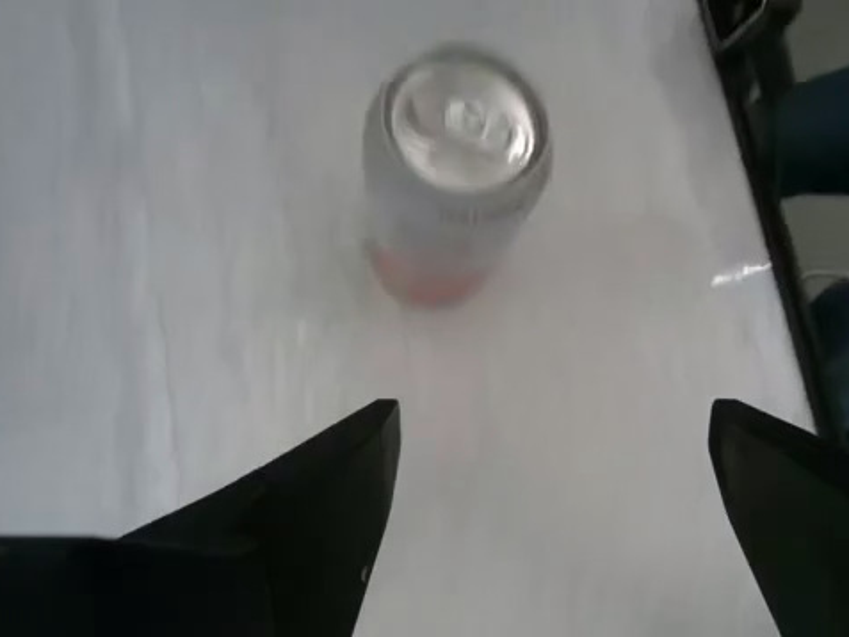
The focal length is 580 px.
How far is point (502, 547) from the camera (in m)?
0.280
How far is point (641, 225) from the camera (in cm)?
33.3
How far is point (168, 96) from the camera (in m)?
0.285
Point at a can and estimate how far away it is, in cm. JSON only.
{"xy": [454, 136], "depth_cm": 18.0}
